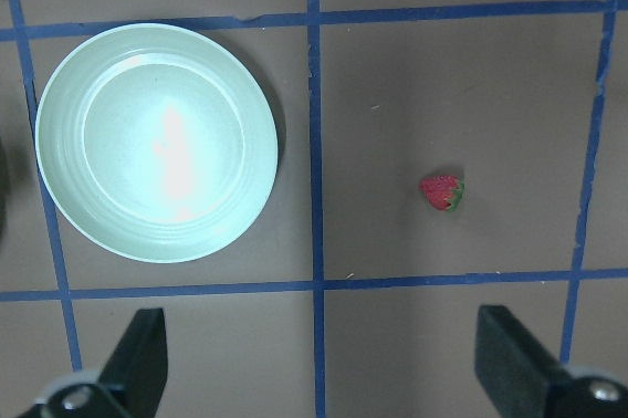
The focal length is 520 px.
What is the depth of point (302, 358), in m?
0.506
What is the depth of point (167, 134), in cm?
43.8
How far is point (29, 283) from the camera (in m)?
0.483
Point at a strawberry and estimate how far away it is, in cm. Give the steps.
Location: (442, 190)
Endpoints: (424, 192), (462, 192)
Apparent size = 462 - 424 = 38 px
Real size ~ 3.1 cm
Distance from the camera = focal length * real size / apparent size = 520 * 3.1 / 38 = 42.4 cm
